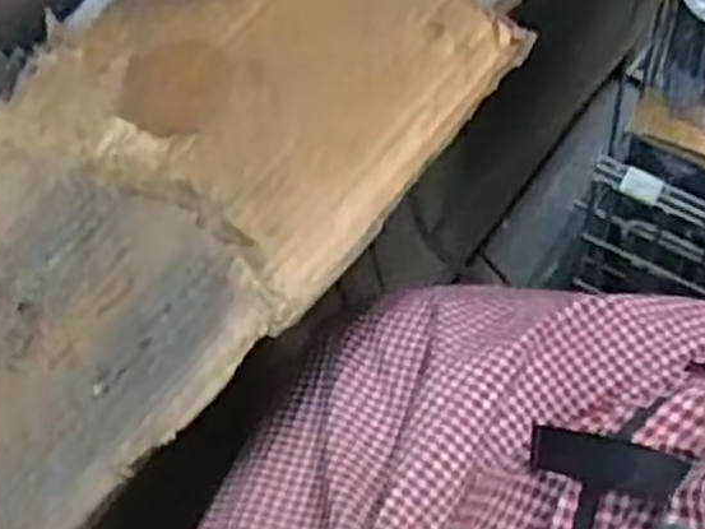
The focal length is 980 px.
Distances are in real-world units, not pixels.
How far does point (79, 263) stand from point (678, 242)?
1.848ft

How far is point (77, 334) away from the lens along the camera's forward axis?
19.47 inches

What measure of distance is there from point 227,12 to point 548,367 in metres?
0.27

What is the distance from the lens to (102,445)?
18.32 inches

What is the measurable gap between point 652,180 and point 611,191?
0.05m

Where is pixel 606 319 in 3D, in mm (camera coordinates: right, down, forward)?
(153, 33, 574)

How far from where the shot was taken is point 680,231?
86.0 cm

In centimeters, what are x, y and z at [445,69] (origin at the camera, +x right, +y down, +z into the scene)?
(5.1, -10.2, 52.7)

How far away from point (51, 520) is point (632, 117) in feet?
1.86

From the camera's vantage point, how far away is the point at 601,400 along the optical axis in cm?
54.5

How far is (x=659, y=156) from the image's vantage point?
0.81 meters

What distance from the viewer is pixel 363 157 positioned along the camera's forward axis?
0.51m

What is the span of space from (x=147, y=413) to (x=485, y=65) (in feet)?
0.81

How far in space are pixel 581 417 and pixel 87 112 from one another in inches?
12.47

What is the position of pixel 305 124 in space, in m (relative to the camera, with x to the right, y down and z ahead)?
(-0.022, -0.071, 0.524)

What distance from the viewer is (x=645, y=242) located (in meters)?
0.90

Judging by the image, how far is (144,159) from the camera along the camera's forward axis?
1.752ft

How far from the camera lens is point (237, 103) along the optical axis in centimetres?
53.1
